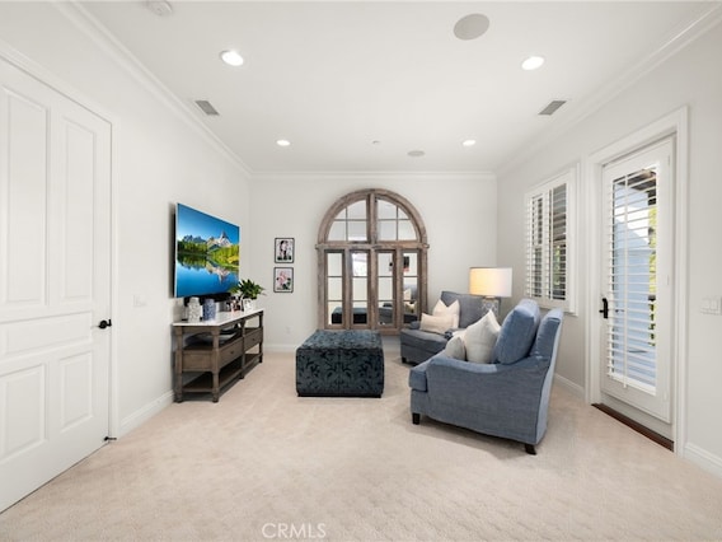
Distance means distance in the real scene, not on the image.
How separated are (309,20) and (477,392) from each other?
2760 millimetres

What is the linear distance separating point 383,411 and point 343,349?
2.30 ft

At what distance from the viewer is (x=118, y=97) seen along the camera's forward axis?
258 cm

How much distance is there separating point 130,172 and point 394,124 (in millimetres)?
2507

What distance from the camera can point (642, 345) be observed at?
273 cm

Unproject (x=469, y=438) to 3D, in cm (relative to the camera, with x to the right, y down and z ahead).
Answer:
(82, 126, 257)

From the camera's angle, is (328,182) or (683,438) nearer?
(683,438)

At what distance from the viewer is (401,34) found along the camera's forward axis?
2.27m

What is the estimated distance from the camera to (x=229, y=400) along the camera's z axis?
11.1 ft

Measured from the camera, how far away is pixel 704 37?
6.96 feet

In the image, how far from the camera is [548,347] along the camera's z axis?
7.70 ft

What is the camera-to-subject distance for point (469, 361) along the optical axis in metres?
2.72

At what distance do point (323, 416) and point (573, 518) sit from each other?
190cm

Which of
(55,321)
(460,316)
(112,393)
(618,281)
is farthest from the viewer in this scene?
(460,316)

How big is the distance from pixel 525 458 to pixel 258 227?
4709mm

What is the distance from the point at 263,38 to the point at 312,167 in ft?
9.45

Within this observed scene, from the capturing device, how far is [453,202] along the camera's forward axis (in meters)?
5.51

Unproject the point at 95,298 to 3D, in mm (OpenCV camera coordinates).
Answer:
(-1832, 189, 2386)

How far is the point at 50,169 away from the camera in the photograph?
6.68ft

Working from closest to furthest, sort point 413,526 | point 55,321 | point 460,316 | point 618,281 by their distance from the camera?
point 413,526 < point 55,321 < point 618,281 < point 460,316

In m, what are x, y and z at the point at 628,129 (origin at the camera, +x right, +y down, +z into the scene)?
(2.17, -1.15, 2.75)

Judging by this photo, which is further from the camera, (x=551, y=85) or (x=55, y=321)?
(x=551, y=85)
